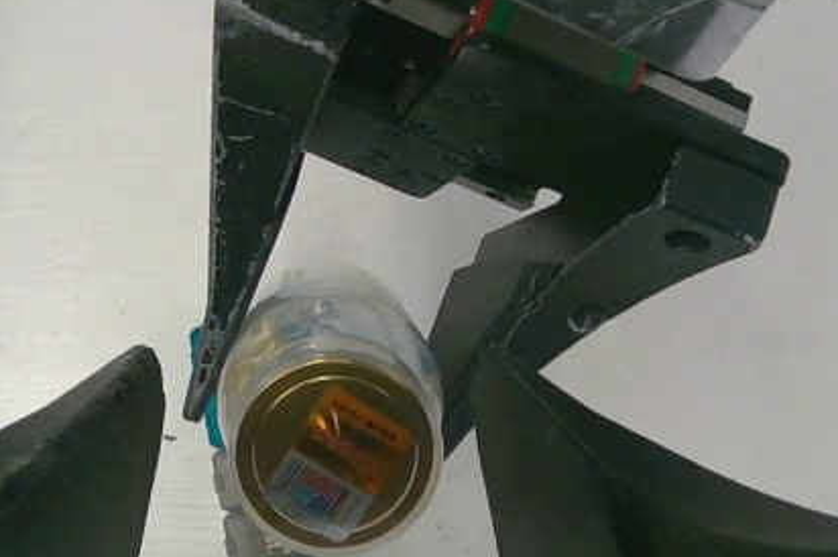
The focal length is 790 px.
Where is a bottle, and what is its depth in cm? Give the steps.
Position in the image: (330, 387)
Endpoints: (223, 427), (440, 394)
Apparent size = √((440 − 223)² + (427 − 394)²) = 219 px
Real size ≈ 4.1 cm
Depth = focal length × real size / apparent size = 790 × 4.1 / 219 = 14.8 cm
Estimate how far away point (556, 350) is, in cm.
17.4
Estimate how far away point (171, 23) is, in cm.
43.8
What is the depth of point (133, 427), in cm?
12.7
